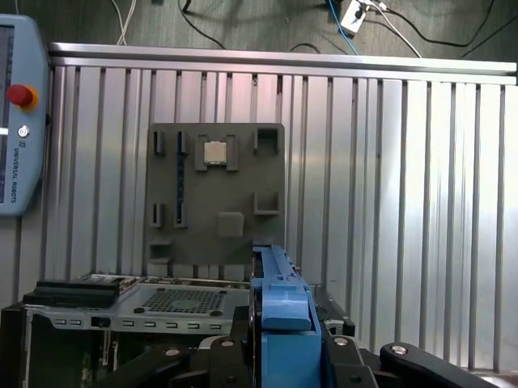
### From the camera's viewpoint, would 'go left of the teach pendant' be a good hint for finding the small square chip seen at (215,151)?
No

### Is it wrong to say that the teach pendant sits right of the small square chip seen at (215,151) from the camera's point of view?
Yes

### In the sentence 'the grey fixture plate seen at (215,199) is ___ than the small square chip seen at (215,151)', which word makes the sentence true, smaller or bigger?
Bigger

### If the robot must push one through a tight opening, which is the safer choice, the grey fixture plate seen at (215,199) or the small square chip seen at (215,151)?
The small square chip

